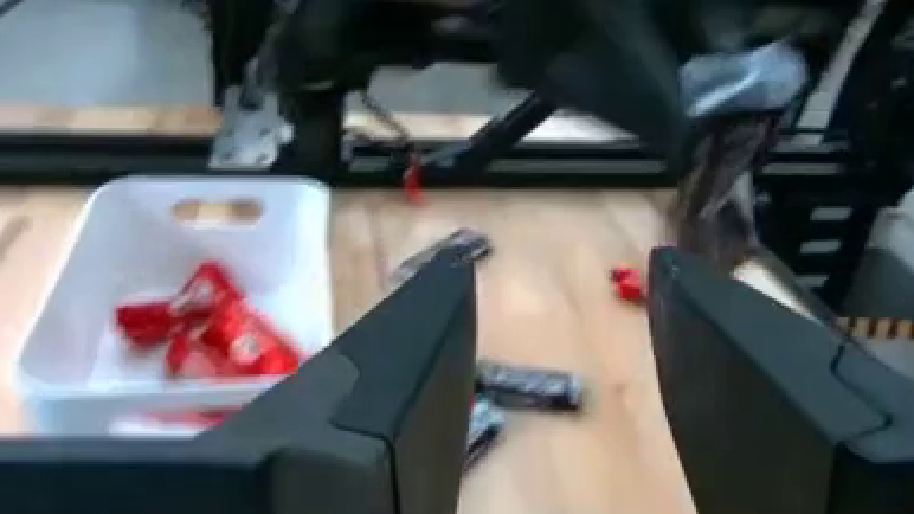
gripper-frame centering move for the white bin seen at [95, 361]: left: 23.3 centimeters, down: 20.2 centimeters
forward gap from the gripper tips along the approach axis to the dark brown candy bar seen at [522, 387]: 27.6 centimeters
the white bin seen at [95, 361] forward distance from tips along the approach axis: 26.0 centimeters
